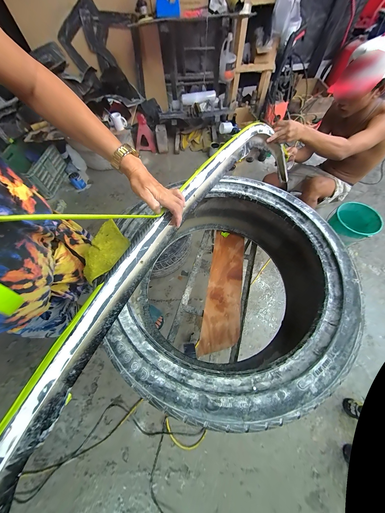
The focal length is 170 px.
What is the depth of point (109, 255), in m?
0.42
